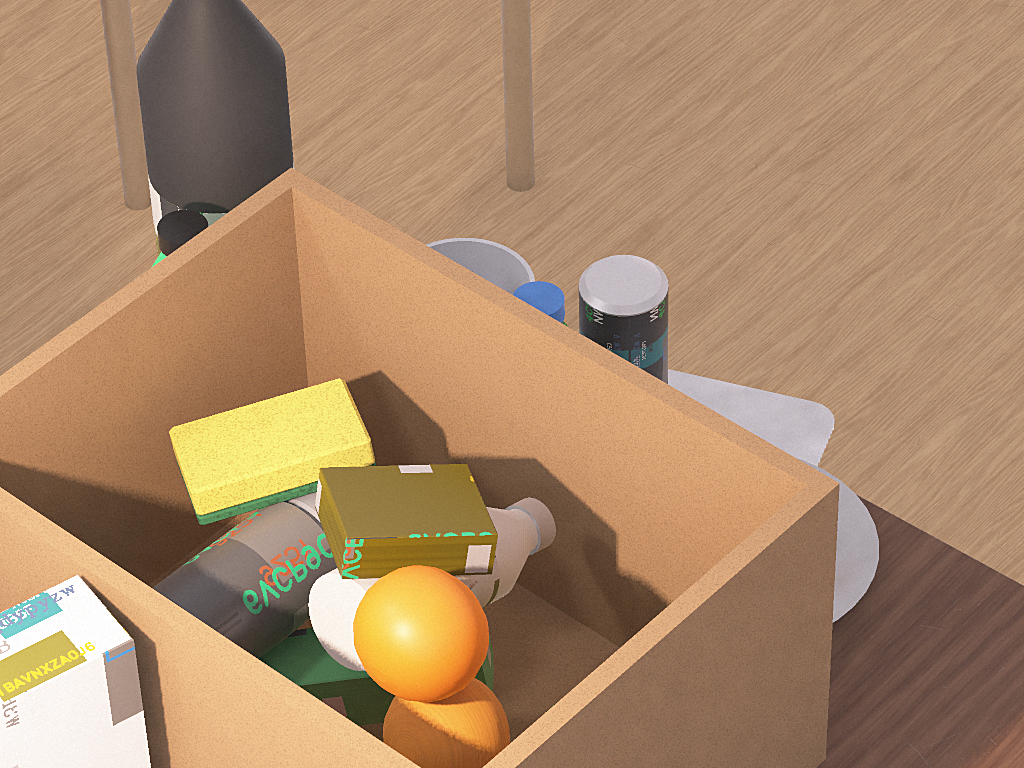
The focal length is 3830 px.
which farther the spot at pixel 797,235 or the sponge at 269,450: the spot at pixel 797,235
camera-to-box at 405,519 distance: 7 ft
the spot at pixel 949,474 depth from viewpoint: 11 ft
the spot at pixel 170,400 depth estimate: 7 ft
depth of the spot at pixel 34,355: 7 ft
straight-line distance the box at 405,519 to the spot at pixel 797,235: 6 ft
